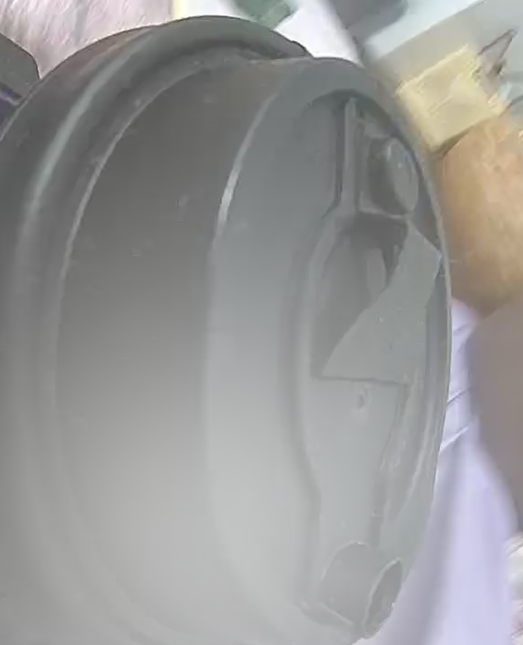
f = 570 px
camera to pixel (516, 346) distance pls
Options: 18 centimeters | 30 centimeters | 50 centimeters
50 centimeters
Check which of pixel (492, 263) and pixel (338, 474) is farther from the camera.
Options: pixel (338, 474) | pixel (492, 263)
pixel (492, 263)
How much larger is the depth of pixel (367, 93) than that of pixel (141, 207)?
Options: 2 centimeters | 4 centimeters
2 centimeters
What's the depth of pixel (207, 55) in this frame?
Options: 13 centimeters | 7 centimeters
7 centimeters
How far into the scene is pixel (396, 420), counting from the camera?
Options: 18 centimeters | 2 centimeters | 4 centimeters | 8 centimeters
8 centimeters
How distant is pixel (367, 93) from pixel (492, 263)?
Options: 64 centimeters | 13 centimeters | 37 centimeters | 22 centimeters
64 centimeters
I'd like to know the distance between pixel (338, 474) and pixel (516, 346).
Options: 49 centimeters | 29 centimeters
49 centimeters
